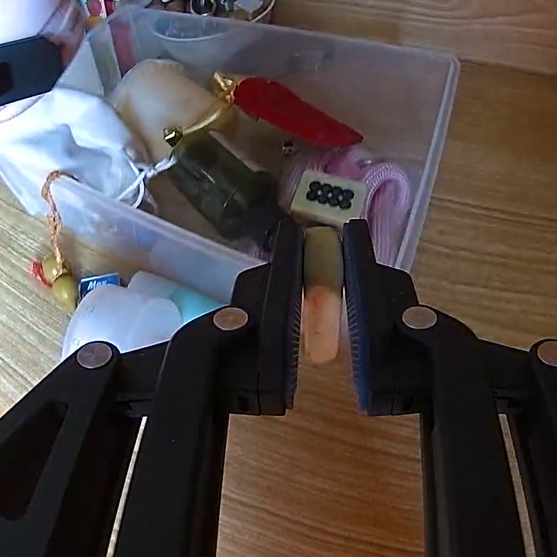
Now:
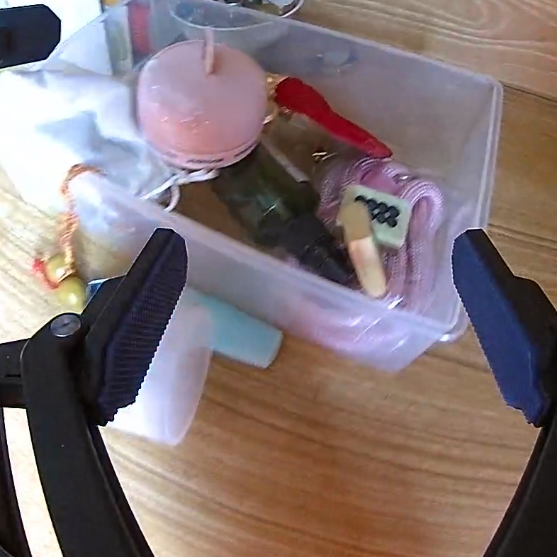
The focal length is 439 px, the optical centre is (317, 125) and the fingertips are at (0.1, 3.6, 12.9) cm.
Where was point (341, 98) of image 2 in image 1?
[316, 93]
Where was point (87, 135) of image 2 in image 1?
[64, 144]
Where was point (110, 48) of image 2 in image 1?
[100, 68]
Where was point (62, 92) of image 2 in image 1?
[42, 108]
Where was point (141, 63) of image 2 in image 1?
[123, 78]
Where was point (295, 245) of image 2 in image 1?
[258, 234]
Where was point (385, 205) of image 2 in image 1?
[340, 188]
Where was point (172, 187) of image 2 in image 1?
[139, 186]
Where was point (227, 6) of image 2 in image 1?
[199, 17]
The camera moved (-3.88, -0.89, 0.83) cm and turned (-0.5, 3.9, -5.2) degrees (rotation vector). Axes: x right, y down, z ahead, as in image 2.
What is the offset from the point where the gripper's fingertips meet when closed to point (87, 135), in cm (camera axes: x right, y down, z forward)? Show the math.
Match in image 1: (64, 144)
Lens distortion: too large to triangulate
Depth by eye ≈ 18.4 cm
Right of the camera ≈ -10.7 cm
Down from the camera ≈ 0.5 cm
Offset = (right, down, depth) - fingertips = (-10.7, 0.5, 18.4) - (0.1, 3.6, 12.9) = (-10.8, -3.1, 5.5) cm
Is that point where the fingertips would close? no
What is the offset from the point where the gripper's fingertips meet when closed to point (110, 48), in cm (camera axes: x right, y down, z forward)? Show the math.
Match in image 1: (100, 68)
Lens distortion: too large to triangulate
Depth by eye ≈ 27.8 cm
Right of the camera ≈ -14.4 cm
Down from the camera ≈ -5.4 cm
Offset = (right, down, depth) - fingertips = (-14.4, -5.4, 27.8) - (0.1, 3.6, 12.9) = (-14.5, -9.0, 14.9) cm
Is that point where the fingertips would close? no
